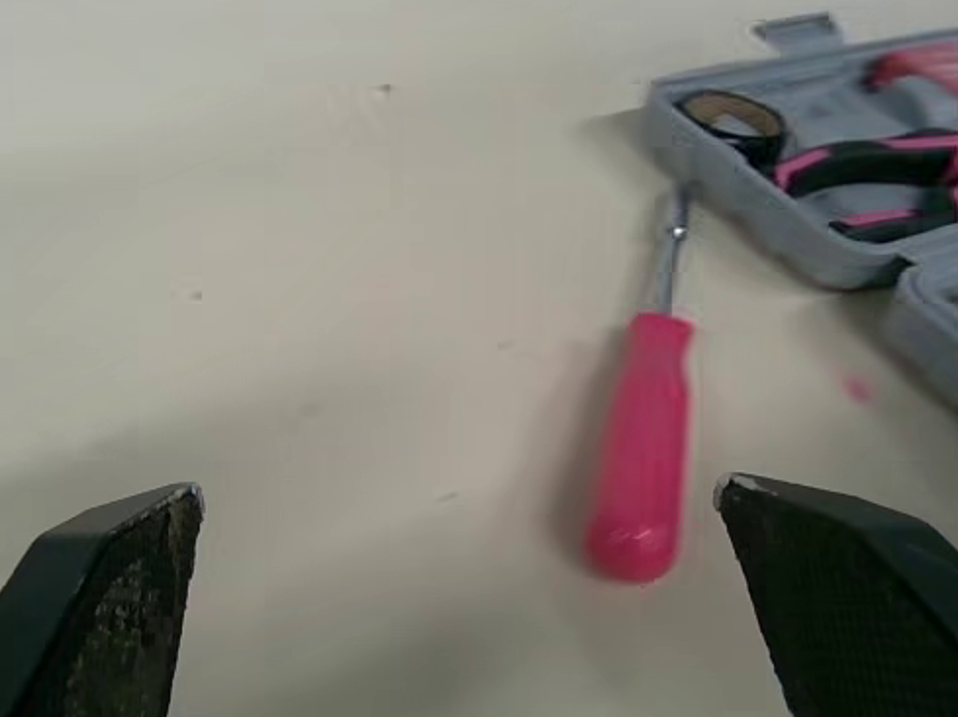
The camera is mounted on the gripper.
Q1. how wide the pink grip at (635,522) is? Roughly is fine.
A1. 19 millimeters

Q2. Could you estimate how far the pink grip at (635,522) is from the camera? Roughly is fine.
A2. 164 millimeters

